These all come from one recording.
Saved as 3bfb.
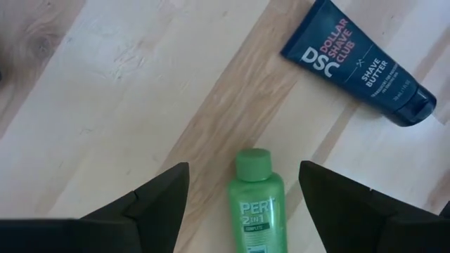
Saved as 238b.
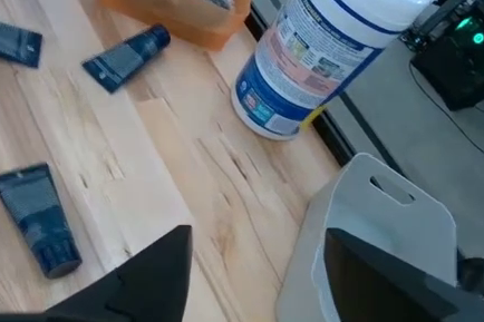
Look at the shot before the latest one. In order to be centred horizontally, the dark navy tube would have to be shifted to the left.
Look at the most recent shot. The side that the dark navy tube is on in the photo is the left.
